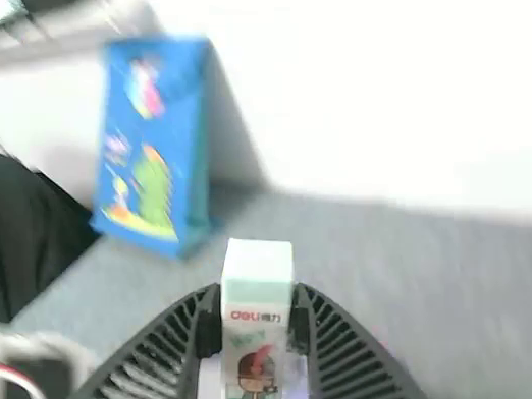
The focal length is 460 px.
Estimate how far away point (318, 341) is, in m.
0.102
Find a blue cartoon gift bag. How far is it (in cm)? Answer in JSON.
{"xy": [153, 180], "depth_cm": 60.6}
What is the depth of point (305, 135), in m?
0.566
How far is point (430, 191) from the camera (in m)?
0.514
